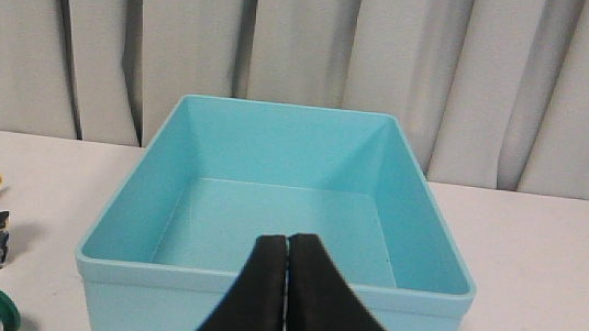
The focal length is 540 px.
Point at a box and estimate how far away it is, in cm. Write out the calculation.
Position in the image: (157, 322)
Edge pixels: (81, 244), (446, 227)
Apparent size = sqrt((446 - 81)^2 + (244 - 227)^2) = 365 px
Physical size ≈ 24.6 cm
Depth = focal length * physical size / apparent size = 540 * 24.6 / 365 = 36.4 cm
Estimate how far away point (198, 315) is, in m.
0.341
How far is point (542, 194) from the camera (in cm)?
68.4
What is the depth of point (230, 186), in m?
0.623
